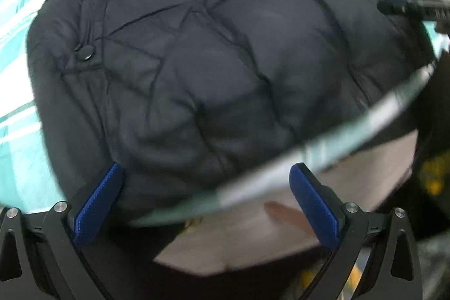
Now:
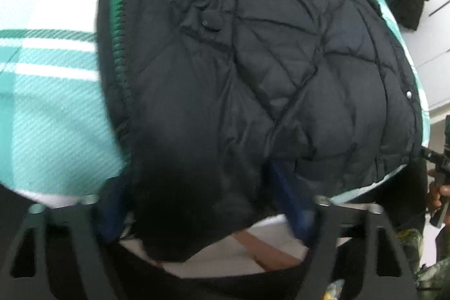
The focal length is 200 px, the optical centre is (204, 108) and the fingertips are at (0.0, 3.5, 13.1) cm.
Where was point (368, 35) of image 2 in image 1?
out of view
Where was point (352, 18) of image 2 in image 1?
out of view
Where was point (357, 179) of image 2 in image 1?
[322, 114]
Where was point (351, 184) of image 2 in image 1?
[316, 122]
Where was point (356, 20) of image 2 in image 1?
out of view
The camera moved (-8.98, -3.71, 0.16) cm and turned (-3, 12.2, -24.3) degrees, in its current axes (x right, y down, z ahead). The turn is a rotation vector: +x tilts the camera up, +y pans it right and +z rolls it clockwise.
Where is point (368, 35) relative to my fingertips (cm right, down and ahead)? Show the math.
In image 1: out of view, so can't triangulate
Depth ~ 14.5 cm
Right of the camera ~ 17.0 cm
Down from the camera ~ -7.6 cm
From the fingertips = (right, down, depth) - fingertips = (17.0, -7.6, 14.5) - (0.0, 3.5, 13.1) = (17.0, -11.1, 1.4) cm
Between the fingers? no
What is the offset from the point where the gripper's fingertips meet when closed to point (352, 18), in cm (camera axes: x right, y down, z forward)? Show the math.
In image 1: out of view, so can't triangulate
Depth ~ 13.8 cm
Right of the camera ~ 14.1 cm
Down from the camera ~ -8.6 cm
From the fingertips = (right, down, depth) - fingertips = (14.1, -8.6, 13.8) - (0.0, 3.5, 13.1) = (14.1, -12.1, 0.7) cm
Between the fingers? no
